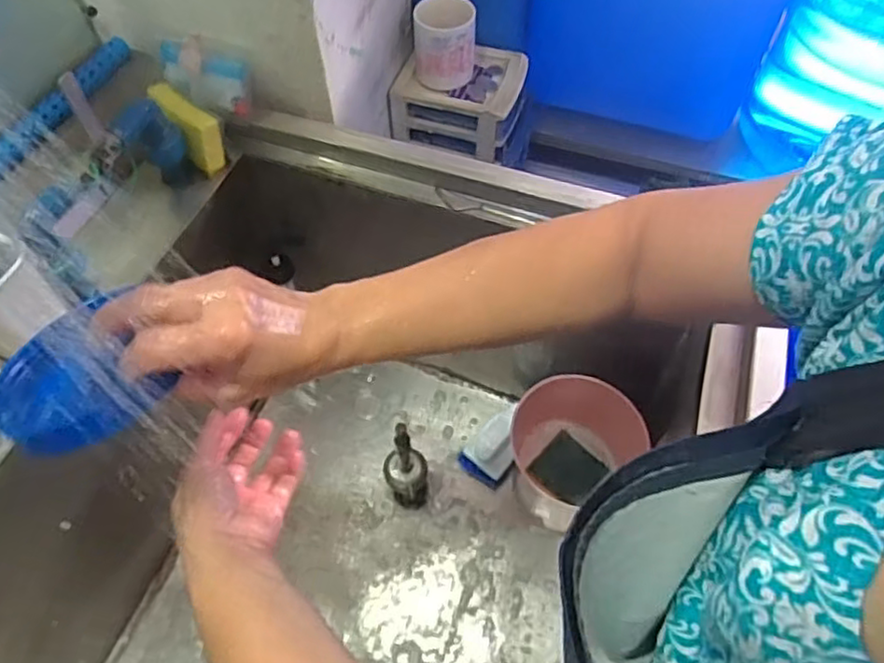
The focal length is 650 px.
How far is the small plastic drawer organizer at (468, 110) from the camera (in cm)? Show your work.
Edges: (388, 104), (524, 104)
Real size ≈ 19.3 cm
Apparent size = 524 − 388 = 136 px
Distance = focal length × real size ÷ apparent size = 650 × 19.3 ÷ 136 = 92.2 cm
